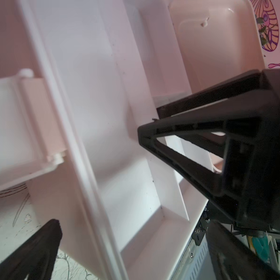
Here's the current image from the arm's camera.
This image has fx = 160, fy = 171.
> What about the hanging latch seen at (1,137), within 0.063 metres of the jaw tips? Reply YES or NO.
NO
